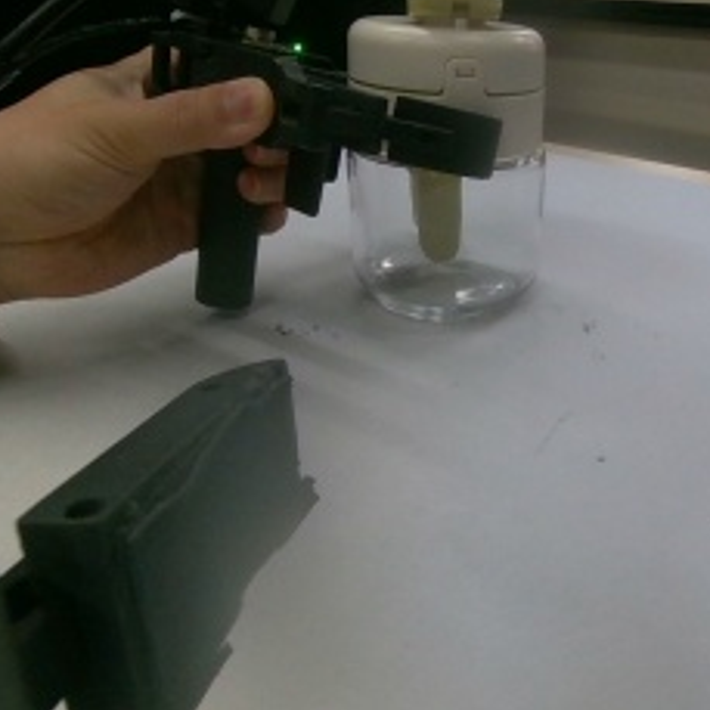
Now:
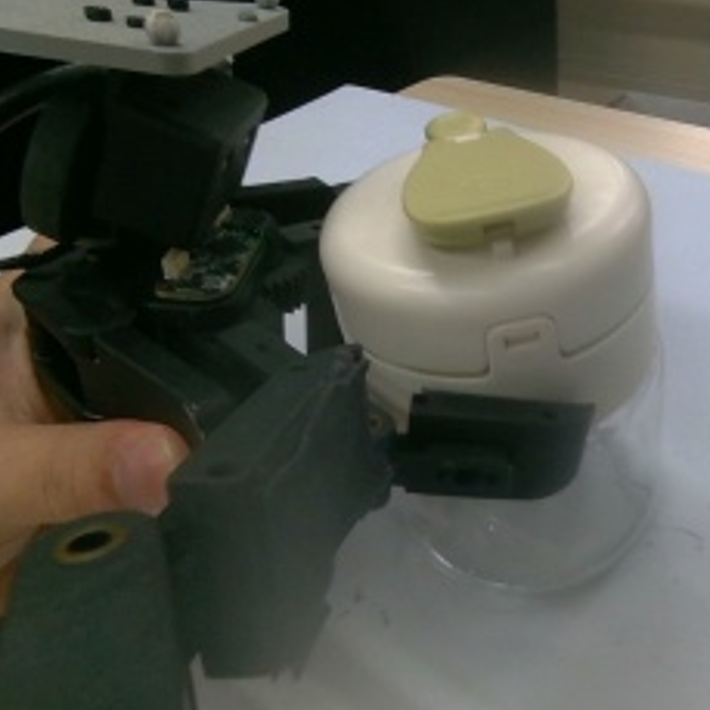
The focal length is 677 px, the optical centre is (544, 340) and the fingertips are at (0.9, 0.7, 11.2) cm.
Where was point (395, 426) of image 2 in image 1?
[386, 109]
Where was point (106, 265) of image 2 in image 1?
[211, 27]
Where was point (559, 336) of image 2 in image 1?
[486, 80]
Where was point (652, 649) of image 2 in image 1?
[520, 348]
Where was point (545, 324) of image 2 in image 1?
[479, 66]
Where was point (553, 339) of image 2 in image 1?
[482, 81]
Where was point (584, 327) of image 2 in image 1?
[500, 81]
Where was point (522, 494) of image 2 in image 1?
[457, 161]
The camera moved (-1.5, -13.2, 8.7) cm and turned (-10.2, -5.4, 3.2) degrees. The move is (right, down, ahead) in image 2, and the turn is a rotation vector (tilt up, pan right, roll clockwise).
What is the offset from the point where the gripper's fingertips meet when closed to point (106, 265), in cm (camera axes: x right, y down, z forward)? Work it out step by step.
Same point in image 1: (211, 27)
Lens distortion: small
Without the rotation = (211, 27) rotated by (10.2, 5.4, -3.2) degrees = (237, -96)
Shift in y = -96 − 265 = -361 px
Pixels from centre = -96 − 340 = -436 px
Depth = (focal length × move down − pixels from centre × move ahead) / shift = (677 × (-13.2) − (-436) × 8.7) / (-361) = (-8936.4 − (-3793.2)) / (-361) = -5143.2 / (-361) = 14.2 cm
Right of the camera = (x − centre x) × depth / focal length = (106 − 544) × 14.2 / 677 = -9.2 cm
Down from the camera = (y − centre y) × depth / focal length = (265 − 340) × 14.2 / 677 = -1.6 cm
Offset = (right, down, depth) − fingertips = (-9.2, -1.6, 14.2) − (0.9, 0.7, 11.2) = (-10.1, -2.3, 3.0) cm
Between the fingers? no
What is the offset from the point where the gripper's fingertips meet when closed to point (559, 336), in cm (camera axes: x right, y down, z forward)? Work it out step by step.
Same point in image 1: (486, 80)
Lens distortion: small
Without the rotation = (486, 80) rotated by (10.2, 5.4, -3.2) degrees = (529, -66)
Shift in y = -66 − 336 = -402 px
Pixels from centre = -66 − 340 = -406 px
Depth = (focal length × move down − pixels from centre × move ahead) / shift = (677 × (-13.2) − (-406) × 8.7) / (-402) = (-8936.4 − (-3532.2)) / (-402) = -5404.2 / (-402) = 13.4 cm
Right of the camera = (x − centre x) × depth / focal length = (559 − 544) × 13.4 / 677 = 0.3 cm
Down from the camera = (y − centre y) × depth / focal length = (336 − 340) × 13.4 / 677 = -0.1 cm
Offset = (right, down, depth) − fingertips = (0.3, -0.1, 13.4) − (0.9, 0.7, 11.2) = (-0.6, -0.8, 2.2) cm
Between the fingers? no
